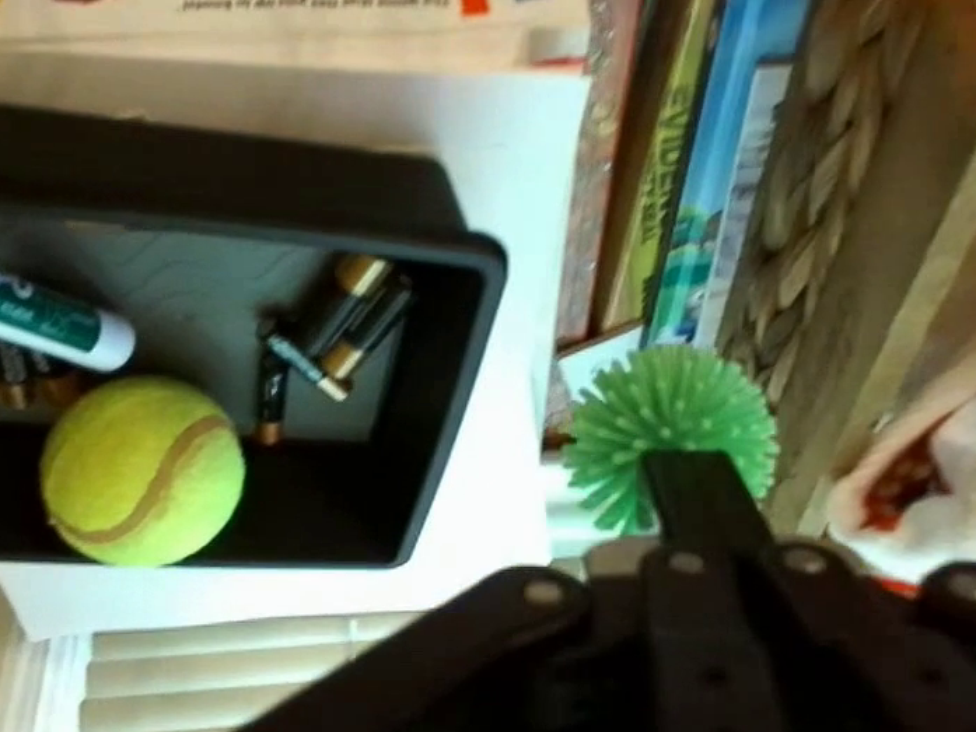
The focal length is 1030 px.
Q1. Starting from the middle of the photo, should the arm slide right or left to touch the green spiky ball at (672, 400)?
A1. right

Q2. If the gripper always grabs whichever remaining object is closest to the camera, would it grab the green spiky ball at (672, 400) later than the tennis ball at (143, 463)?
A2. no

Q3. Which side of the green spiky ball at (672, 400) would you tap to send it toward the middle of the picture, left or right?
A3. right

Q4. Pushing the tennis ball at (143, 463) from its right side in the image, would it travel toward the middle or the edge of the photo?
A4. the edge

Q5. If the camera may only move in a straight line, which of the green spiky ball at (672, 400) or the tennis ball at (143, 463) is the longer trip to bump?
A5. the tennis ball

